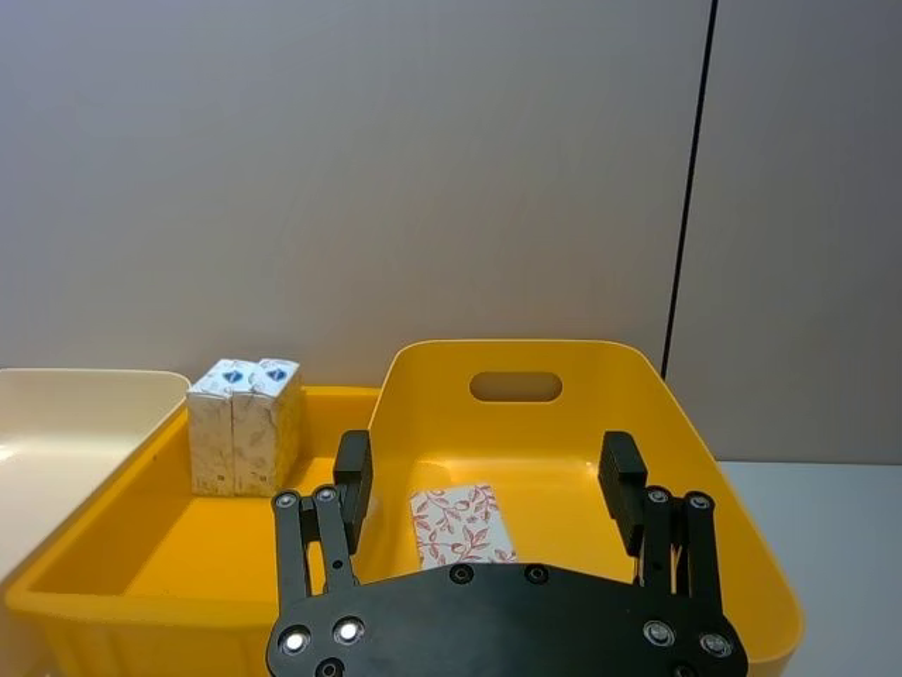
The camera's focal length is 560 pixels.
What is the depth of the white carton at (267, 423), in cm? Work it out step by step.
True span ≈ 11.3 cm
Opposite edges: (267, 358), (267, 495)
Span in pixels = 495 - 358 = 137 px
Distance = focal length · true span / span in pixels = 560 · 11.3 / 137 = 46.2 cm
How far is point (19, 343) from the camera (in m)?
0.52
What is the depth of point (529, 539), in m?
0.42
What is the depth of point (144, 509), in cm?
39.3
